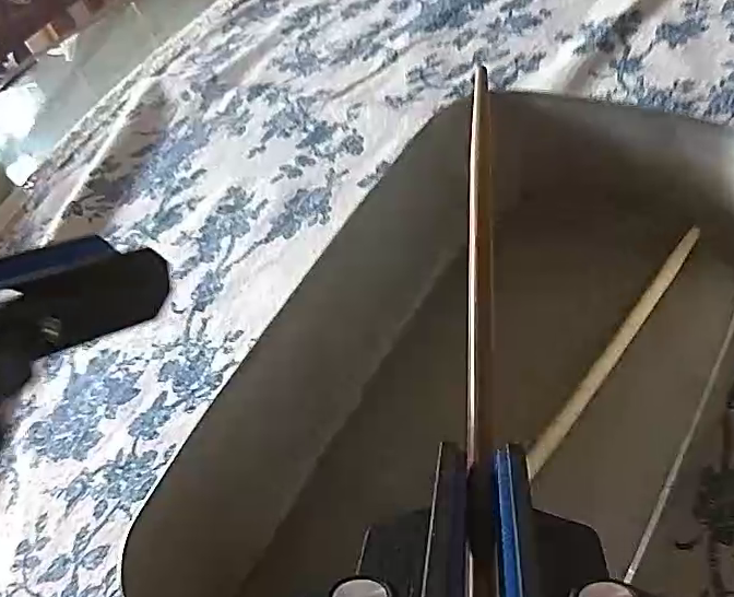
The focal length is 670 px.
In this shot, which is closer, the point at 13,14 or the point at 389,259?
the point at 389,259

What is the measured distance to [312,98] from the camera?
375 mm

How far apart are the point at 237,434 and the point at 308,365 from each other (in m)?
0.032

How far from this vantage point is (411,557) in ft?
0.297

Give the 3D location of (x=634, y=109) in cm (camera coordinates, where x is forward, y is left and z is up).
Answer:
(20.0, -8.5, 6.2)

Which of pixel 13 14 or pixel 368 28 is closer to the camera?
pixel 368 28

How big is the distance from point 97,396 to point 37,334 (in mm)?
173

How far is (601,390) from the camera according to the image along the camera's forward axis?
7.88 inches

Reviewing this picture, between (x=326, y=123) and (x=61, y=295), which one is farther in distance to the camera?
(x=326, y=123)

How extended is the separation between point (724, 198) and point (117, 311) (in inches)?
7.21

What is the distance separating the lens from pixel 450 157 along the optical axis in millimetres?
237

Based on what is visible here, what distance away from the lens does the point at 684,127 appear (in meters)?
0.190

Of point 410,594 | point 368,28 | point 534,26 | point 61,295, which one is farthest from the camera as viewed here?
point 368,28

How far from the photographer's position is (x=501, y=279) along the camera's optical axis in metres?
0.242

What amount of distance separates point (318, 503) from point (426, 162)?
121 millimetres

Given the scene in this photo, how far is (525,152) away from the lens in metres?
0.238

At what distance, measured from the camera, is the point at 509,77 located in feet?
1.073

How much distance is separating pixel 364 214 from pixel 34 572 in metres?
0.199

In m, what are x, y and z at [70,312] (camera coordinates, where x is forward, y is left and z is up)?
(0.138, 0.066, -0.003)

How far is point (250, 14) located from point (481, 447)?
0.479 meters

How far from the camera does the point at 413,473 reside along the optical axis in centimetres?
20.9

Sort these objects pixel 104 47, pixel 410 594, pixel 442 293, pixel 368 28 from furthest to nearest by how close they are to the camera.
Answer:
pixel 104 47 → pixel 368 28 → pixel 442 293 → pixel 410 594

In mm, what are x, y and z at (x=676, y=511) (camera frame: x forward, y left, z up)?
(169, -86, -61)
